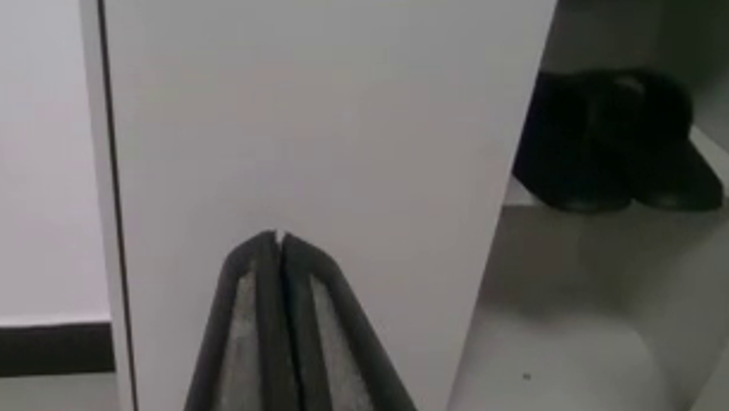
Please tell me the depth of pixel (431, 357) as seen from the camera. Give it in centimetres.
Pixel (431, 357) sits about 54.8 cm away.
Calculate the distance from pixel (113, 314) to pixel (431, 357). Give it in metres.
~0.221 m
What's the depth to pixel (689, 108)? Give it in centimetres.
64.6 cm, roughly.
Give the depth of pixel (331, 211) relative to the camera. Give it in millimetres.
I'd say 455 mm.
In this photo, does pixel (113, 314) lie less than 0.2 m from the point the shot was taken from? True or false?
False
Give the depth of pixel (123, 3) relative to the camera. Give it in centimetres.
35.7 cm or so.
